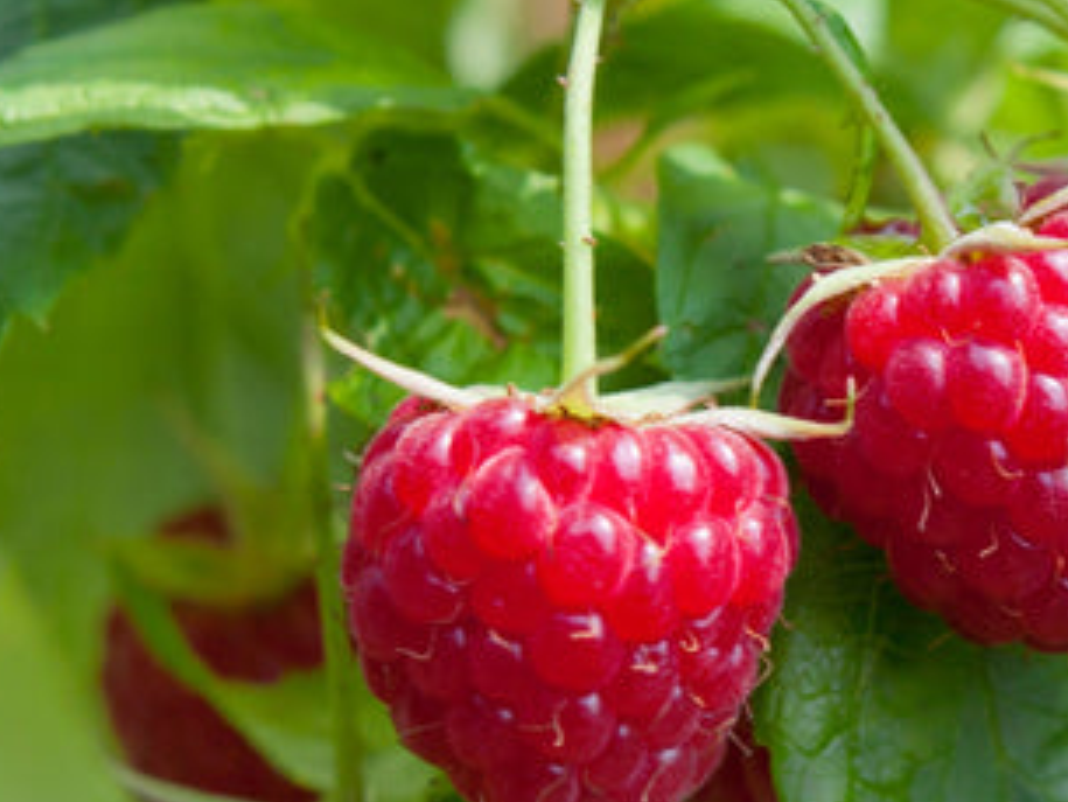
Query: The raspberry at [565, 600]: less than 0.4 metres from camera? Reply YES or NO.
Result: YES
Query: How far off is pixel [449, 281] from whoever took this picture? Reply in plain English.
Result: I'd say 0.190 metres.
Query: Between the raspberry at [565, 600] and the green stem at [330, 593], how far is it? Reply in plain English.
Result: Looks like 0.033 metres.
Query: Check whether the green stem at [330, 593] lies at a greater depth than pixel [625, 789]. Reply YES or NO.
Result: YES
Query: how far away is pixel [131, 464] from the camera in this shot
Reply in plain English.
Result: The depth is 0.243 metres.
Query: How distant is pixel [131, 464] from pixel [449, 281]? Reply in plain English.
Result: Approximately 0.058 metres.
